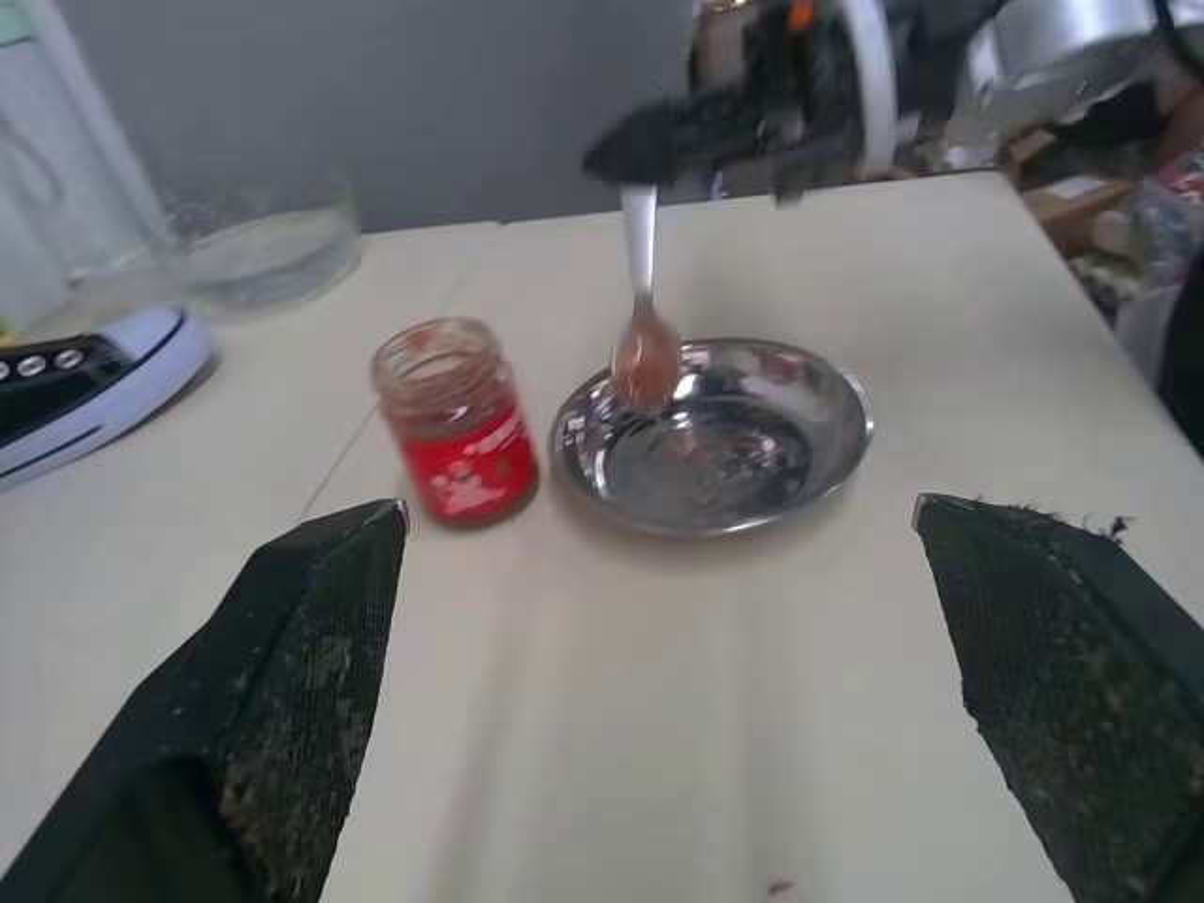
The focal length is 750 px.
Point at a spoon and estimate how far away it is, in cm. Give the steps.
Location: (646, 362)
Endpoints: (646, 187), (646, 414)
Apparent size = 414 − 187 = 227 px
True size ≈ 9.0 cm
Distance = focal length × true size / apparent size = 750 × 9.0 / 227 = 29.7 cm
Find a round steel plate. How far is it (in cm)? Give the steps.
Location: (766, 427)
Endpoints: (552, 437), (870, 437)
Apparent size = 870 − 552 = 318 px
True size ≈ 13.8 cm
Distance = focal length × true size / apparent size = 750 × 13.8 / 318 = 32.5 cm
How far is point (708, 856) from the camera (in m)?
0.21
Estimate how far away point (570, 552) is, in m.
0.31
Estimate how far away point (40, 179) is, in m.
0.56
